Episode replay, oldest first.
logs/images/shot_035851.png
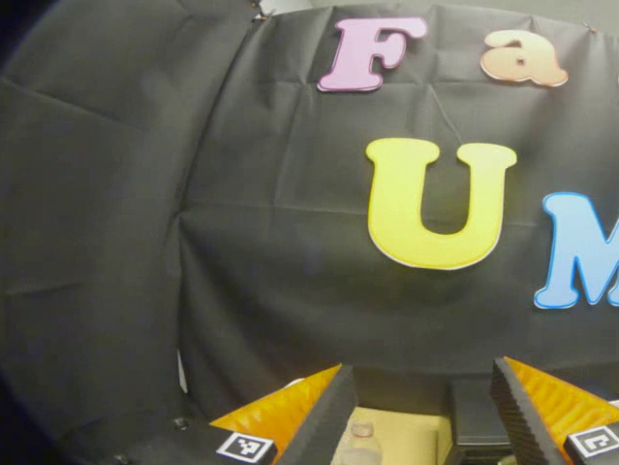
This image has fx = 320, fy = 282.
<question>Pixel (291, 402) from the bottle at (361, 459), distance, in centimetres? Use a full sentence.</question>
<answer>Pixel (291, 402) and the bottle at (361, 459) sit about 36.5 centimetres from each other.</answer>
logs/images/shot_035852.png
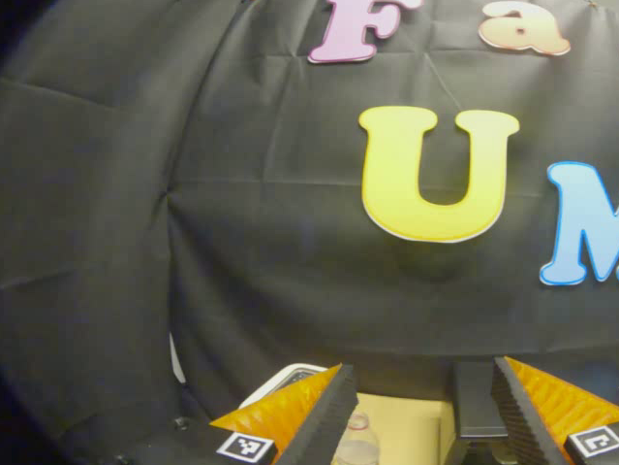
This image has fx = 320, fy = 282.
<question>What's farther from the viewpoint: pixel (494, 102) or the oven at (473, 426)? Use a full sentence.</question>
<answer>Between the oven at (473, 426) and pixel (494, 102), the one that lies farther from the camera is pixel (494, 102).</answer>
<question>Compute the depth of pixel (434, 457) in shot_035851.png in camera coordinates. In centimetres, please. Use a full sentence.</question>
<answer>Pixel (434, 457) in shot_035851.png sits 44.6 centimetres from the camera.</answer>
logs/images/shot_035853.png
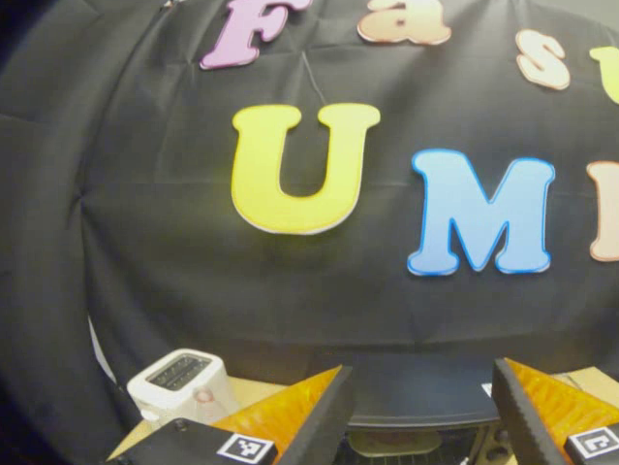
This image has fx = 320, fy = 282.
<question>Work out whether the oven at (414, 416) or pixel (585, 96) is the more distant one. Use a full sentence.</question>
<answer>Between the oven at (414, 416) and pixel (585, 96), the object deeper in the scene is pixel (585, 96).</answer>
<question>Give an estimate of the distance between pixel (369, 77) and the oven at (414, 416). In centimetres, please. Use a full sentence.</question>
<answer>The direct distance between pixel (369, 77) and the oven at (414, 416) works out to 78.7 centimetres.</answer>
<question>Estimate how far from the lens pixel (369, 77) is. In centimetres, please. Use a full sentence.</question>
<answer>Seen from the camera, pixel (369, 77) lies at a depth of 66.4 centimetres.</answer>
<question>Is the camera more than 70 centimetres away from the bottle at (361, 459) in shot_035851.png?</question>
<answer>No</answer>
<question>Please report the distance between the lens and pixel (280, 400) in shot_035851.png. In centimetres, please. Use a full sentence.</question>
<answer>The scene depth at pixel (280, 400) in shot_035851.png is 11.3 centimetres.</answer>
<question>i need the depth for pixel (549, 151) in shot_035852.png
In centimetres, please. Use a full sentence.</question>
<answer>The distance from the camera to pixel (549, 151) in shot_035852.png comes out to 50.7 centimetres.</answer>
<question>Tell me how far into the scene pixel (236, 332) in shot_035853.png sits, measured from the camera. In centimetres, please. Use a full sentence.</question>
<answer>The z-distance from the camera to pixel (236, 332) in shot_035853.png is 74.9 centimetres.</answer>
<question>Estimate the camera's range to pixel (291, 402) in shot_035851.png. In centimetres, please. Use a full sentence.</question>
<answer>The camera sees pixel (291, 402) in shot_035851.png at a depth of 11.1 centimetres.</answer>
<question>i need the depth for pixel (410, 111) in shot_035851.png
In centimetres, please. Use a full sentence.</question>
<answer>The range from the camera to pixel (410, 111) in shot_035851.png is 70.8 centimetres.</answer>
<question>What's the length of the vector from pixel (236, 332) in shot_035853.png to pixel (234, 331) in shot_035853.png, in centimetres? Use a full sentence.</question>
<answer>Pixel (234, 331) in shot_035853.png lies at a distance from pixel (236, 332) in shot_035853.png of about 0.8 centimetres.</answer>
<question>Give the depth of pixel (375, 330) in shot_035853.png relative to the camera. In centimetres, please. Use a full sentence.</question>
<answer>Pixel (375, 330) in shot_035853.png appears at a camera distance of 68.3 centimetres.</answer>
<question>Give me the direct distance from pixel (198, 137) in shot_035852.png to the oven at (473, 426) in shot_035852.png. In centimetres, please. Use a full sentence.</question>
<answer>The distance separating pixel (198, 137) in shot_035852.png and the oven at (473, 426) in shot_035852.png is roughly 95.9 centimetres.</answer>
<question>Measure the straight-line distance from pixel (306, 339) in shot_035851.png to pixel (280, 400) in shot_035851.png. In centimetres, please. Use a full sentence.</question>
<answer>As the crow flies, pixel (306, 339) in shot_035851.png to pixel (280, 400) in shot_035851.png is 67.5 centimetres.</answer>
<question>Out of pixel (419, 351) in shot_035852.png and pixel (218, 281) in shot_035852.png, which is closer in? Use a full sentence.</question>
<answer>Comparing pixel (419, 351) in shot_035852.png and pixel (218, 281) in shot_035852.png, the smaller distance from the camera belongs to pixel (419, 351) in shot_035852.png.</answer>
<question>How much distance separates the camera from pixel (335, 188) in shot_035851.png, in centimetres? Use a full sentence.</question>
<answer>Pixel (335, 188) in shot_035851.png is at a depth of 74.8 centimetres.</answer>
